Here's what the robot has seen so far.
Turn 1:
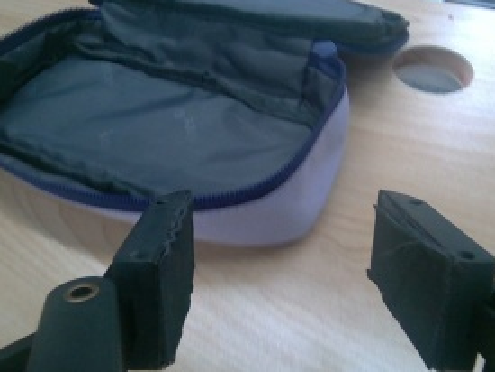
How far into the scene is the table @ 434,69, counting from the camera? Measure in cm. 26.9 cm.
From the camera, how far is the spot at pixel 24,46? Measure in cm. 24.9 cm.
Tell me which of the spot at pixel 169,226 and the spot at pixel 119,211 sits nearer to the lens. The spot at pixel 169,226.
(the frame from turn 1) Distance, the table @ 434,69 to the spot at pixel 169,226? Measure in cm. 25.1 cm.
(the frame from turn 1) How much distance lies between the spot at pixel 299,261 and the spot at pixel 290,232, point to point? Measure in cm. 1.4 cm.
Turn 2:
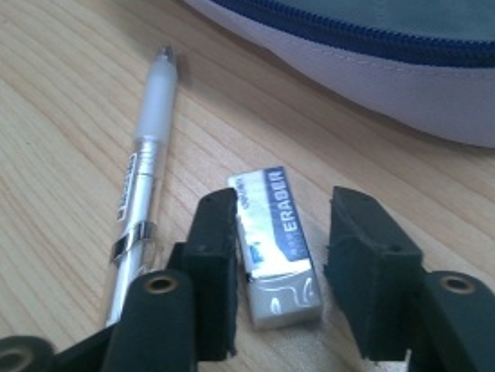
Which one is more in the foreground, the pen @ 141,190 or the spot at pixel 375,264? The spot at pixel 375,264.
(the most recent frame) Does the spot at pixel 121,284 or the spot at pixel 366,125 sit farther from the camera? The spot at pixel 366,125.
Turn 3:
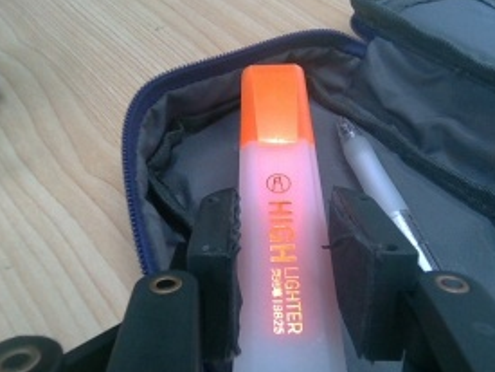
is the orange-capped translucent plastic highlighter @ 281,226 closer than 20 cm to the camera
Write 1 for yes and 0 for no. 1
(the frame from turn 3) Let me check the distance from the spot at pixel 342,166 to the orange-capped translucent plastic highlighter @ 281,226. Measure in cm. 8.2 cm.
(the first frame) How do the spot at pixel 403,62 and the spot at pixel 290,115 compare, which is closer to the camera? The spot at pixel 290,115.
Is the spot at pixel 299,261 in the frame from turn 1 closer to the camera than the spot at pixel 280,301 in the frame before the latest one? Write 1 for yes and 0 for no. 0
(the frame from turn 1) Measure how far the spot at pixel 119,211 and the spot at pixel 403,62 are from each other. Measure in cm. 21.1 cm.
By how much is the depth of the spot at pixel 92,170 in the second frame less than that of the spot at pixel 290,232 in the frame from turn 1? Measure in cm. 4.1 cm.
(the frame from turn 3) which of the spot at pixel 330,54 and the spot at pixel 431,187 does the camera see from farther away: The spot at pixel 330,54.
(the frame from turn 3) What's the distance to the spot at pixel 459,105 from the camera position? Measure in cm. 15.9 cm.
